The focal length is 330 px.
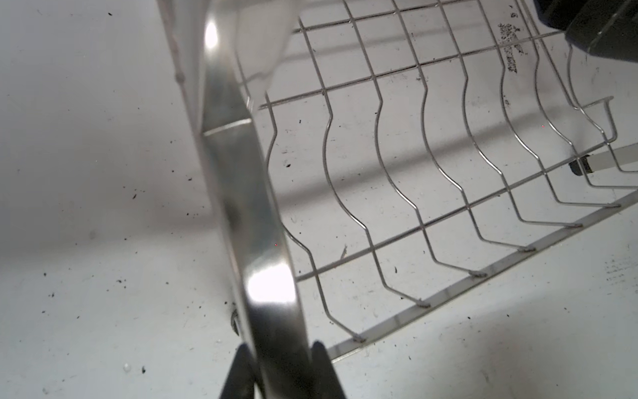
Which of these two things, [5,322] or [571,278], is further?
[571,278]

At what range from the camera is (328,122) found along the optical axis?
0.232m

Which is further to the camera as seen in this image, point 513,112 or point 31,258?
point 513,112

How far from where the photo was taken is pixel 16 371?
16.1 centimetres

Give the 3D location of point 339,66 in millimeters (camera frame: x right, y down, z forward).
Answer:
(14, -91, 240)

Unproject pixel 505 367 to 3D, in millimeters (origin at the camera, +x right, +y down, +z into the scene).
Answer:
(128, 108, 266)

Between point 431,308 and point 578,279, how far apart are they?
13.9cm

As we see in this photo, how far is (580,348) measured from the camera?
292 mm

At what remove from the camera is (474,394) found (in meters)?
0.254

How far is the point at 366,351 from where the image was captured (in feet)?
0.753

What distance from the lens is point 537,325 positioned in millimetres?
281

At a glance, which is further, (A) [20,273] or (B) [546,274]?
(B) [546,274]

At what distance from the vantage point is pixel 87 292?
17.6 centimetres

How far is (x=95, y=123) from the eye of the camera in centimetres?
18.6

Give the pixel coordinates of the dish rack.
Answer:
(258,236)

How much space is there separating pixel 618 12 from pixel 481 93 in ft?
0.486

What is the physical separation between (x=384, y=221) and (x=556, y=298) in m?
0.155

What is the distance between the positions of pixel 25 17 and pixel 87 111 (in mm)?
68
